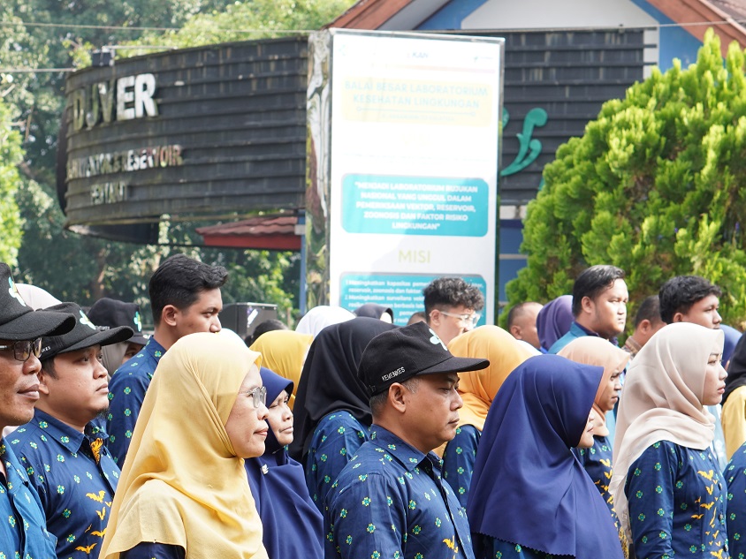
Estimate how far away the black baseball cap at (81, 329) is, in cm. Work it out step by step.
Opposite edges: (39, 357), (133, 332)
Real size ≈ 22.7 cm
Size in the image = √((133 - 39)² + (357 - 332)²) = 97 px
Focal length ≈ 3310 px
Distance = focal length × real size / size in the image = 3310 × 22.7 / 97 = 774.6 cm
